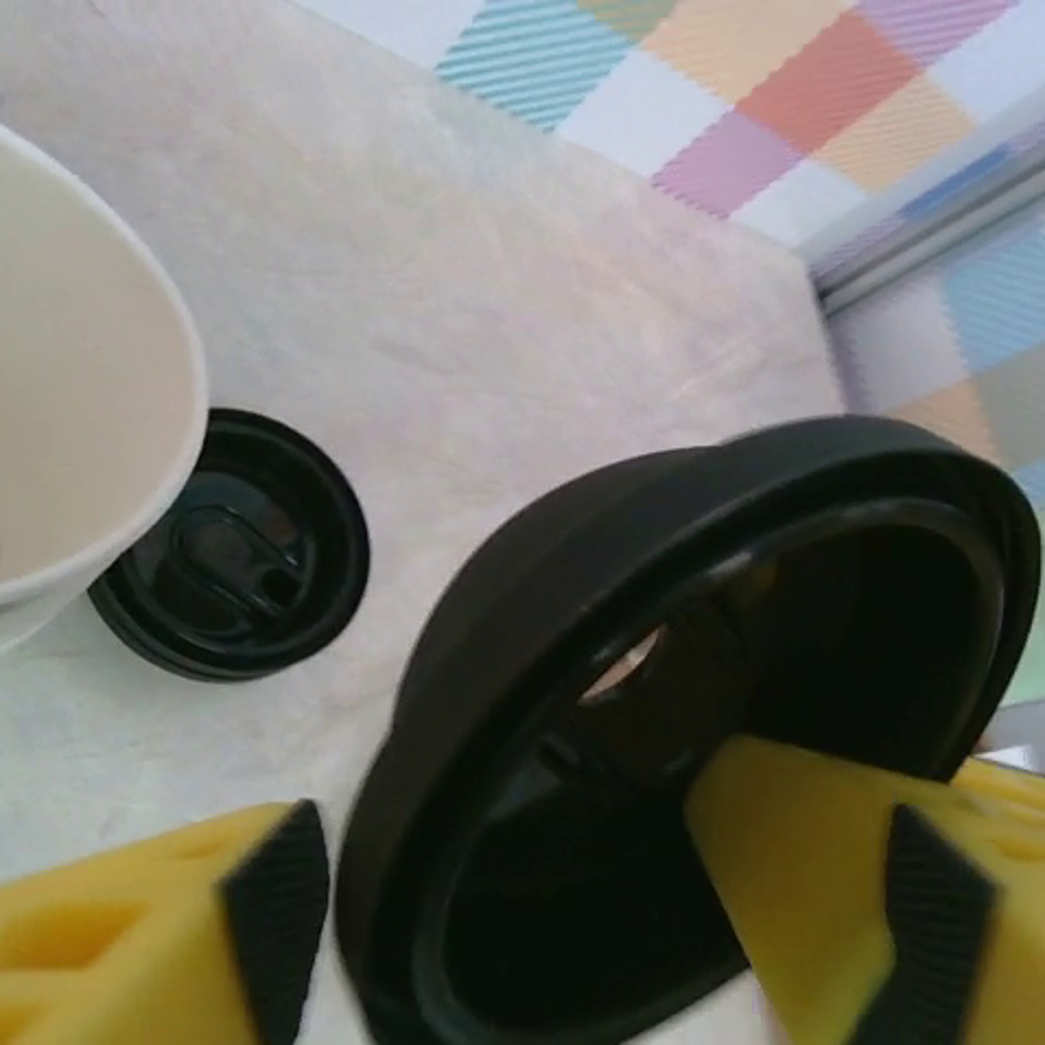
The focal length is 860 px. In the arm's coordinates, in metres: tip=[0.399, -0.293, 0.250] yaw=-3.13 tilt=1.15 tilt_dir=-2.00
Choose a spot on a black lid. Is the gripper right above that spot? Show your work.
Black lid: at (245, 580)
Going straight down, the gripper lands at: (488, 872)
Error right in the picture ≈ 0.025 m (as if seen from straight overhead; perspective puts the point's pixel left of the landing spot)
Error up in the picture ≈ 0.113 m
Picture right, in the arm's axes = (cos(yaw), sin(yaw)) = (cos(-3.13), sin(-3.13)) = (-1.000, -0.012)
Picture up, in the arm's axes = (-sin(yaw), cos(yaw)) = (0.012, -1.000)
Move = error right × picture right + error up × picture up = 0.025 × (-1.000, -0.012) + 0.113 × (0.012, -1.000) = (-0.024, -0.113) m
Goal = tip + move = (0.399, -0.293) + (-0.024, -0.113) = (0.375, -0.406) m
Distance to move = √((-0.024)² + (-0.113)²) = 0.116 m
Lined up (within 0.02 m)? 0.116 ≥ 0.02, so no
